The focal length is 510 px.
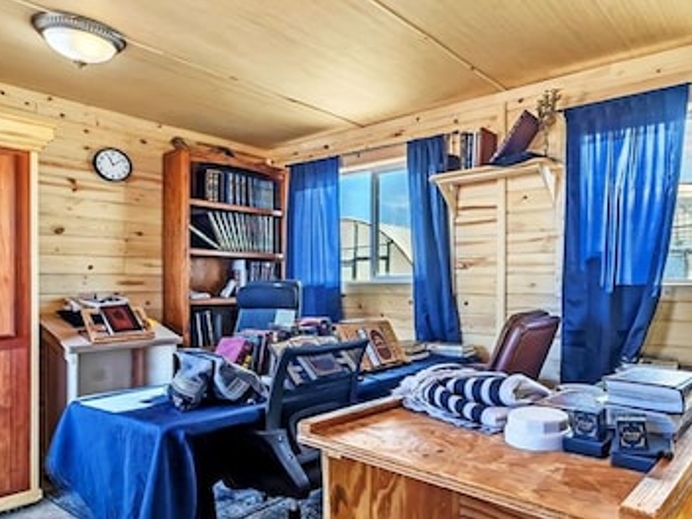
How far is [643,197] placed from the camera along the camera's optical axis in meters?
2.35

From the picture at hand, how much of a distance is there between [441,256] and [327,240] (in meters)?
1.17

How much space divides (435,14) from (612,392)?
199 centimetres

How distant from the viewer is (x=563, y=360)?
8.62ft

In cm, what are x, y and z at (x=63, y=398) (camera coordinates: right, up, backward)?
(-159, -83, -344)

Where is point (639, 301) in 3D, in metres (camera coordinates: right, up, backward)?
(1.49, -0.21, -2.34)

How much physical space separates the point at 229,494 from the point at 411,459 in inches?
98.9

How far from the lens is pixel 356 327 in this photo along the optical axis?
124 inches

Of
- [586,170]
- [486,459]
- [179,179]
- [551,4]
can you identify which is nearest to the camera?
[486,459]

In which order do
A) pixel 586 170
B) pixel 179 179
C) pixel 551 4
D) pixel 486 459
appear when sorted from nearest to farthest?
pixel 486 459 < pixel 551 4 < pixel 586 170 < pixel 179 179

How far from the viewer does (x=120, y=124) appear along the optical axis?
4210mm

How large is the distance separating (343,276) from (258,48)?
1942 mm

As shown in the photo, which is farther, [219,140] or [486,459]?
[219,140]

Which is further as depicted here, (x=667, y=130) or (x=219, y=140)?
(x=219, y=140)

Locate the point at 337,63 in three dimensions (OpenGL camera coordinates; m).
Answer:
(-0.01, 1.09, -2.98)

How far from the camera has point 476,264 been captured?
3283mm

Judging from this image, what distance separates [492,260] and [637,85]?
131 centimetres

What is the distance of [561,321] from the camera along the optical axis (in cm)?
262

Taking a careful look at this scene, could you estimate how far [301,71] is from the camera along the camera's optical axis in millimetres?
3135

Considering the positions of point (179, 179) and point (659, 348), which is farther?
point (179, 179)

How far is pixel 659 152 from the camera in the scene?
2.32 metres

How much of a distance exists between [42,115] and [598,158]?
11.6ft

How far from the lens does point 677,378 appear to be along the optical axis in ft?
2.97
